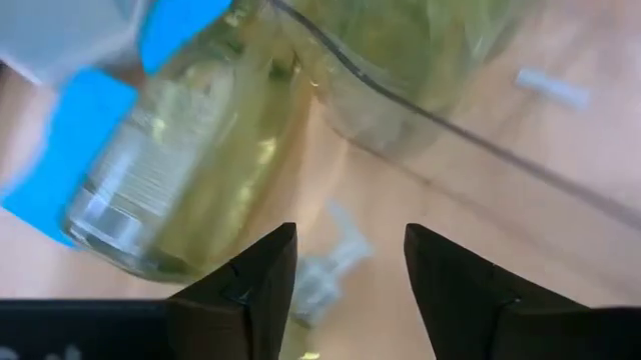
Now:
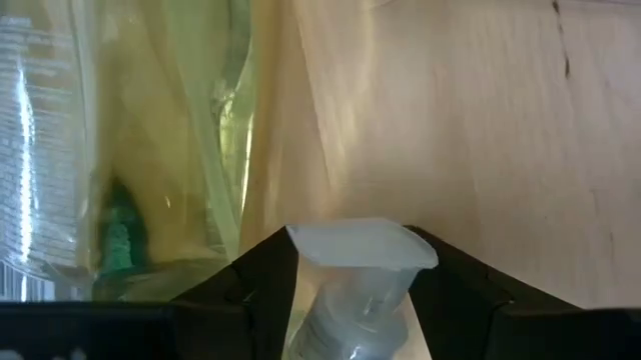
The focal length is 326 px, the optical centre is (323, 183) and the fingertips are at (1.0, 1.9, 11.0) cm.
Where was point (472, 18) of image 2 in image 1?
[391, 178]
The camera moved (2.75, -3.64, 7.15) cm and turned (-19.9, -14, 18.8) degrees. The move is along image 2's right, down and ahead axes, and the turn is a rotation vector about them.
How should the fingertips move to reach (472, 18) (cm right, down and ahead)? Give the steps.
Match in image 1: (391, 178)
Lens distortion: small
With the camera's turn undone = (391, 178) rotated by (19.9, 14, -18.8) degrees = (463, 14)
Shift in x = 463 - 472 = -9 px, too small to triangulate
Depth by eye ≈ 9.3 cm
Right of the camera = (x - centre x) × depth / focal length = (472 - 323) × 9.3 / 326 = 4.3 cm
Down from the camera = (y - centre y) × depth / focal length = (18 - 183) × 9.3 / 326 = -4.7 cm
From the fingertips = (right, down, depth) - fingertips = (4.3, -4.7, 9.3) - (1.0, 1.9, 11.0) = (3.3, -6.6, -1.7) cm
If I closed now, would that point be between the fingertips? no
